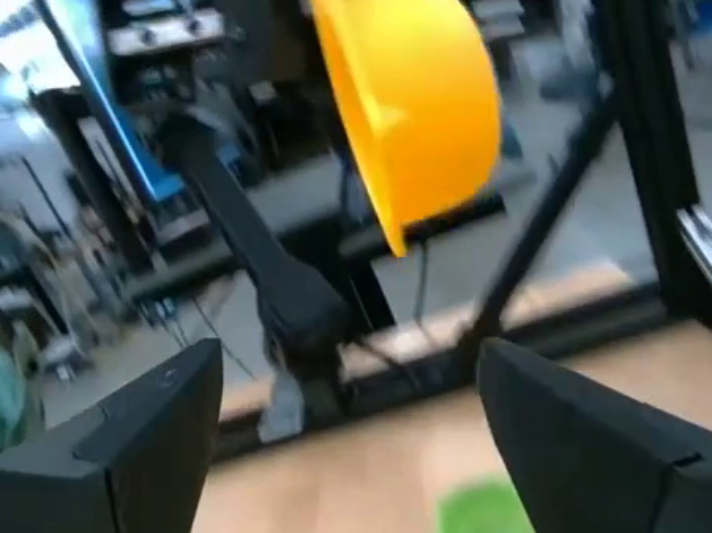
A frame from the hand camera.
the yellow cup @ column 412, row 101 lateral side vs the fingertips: right
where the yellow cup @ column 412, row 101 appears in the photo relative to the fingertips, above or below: above
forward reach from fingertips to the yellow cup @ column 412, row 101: 3.4 cm
